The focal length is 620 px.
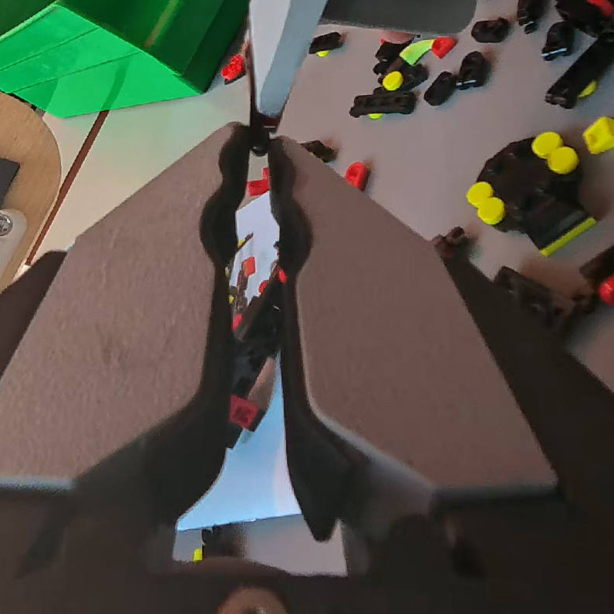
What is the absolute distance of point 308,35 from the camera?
5.12 inches

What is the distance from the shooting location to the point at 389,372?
0.080m

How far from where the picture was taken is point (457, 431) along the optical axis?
2.94 inches

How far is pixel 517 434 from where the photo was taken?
0.075m

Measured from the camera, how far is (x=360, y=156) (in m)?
0.247

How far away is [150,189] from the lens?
4.17 inches

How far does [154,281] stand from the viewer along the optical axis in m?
0.089

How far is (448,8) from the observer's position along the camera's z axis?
0.168m
